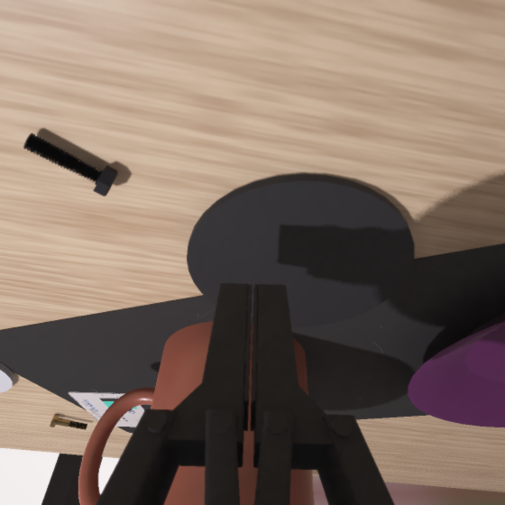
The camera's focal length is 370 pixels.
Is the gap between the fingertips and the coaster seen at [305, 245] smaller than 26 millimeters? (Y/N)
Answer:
N
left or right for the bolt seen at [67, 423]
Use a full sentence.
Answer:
With respect to the fingers, the bolt seen at [67, 423] is located on the left.
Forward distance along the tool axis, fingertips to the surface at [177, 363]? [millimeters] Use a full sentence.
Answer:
The forward distance from the fingertips along the tool axis to the surface at [177, 363] is 19 millimeters.
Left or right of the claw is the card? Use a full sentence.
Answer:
Aligning the TCP with the card requires a shift to the left.
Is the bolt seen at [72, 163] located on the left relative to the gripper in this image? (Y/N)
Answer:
Y
